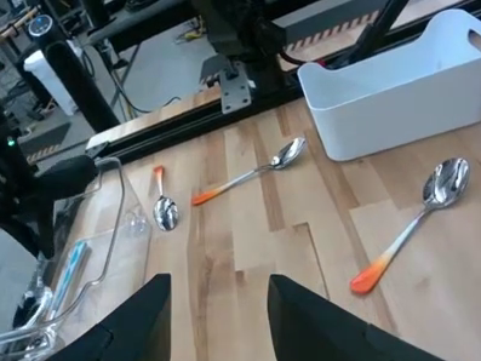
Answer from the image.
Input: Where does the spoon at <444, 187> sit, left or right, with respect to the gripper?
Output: Right.
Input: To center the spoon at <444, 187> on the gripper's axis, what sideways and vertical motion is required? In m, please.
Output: Right: 0.236 m, down: 0.040 m.
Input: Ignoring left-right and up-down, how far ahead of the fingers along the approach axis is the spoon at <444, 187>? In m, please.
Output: 0.265 m.
